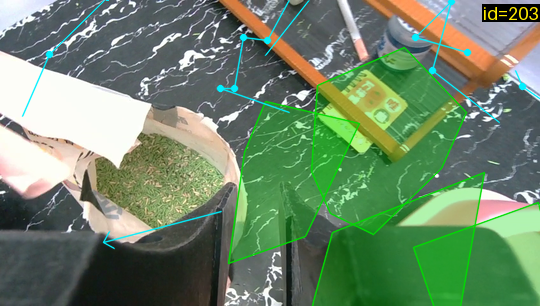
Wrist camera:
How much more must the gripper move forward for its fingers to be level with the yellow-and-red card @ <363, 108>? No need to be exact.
21cm
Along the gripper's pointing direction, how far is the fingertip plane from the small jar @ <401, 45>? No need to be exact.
25cm
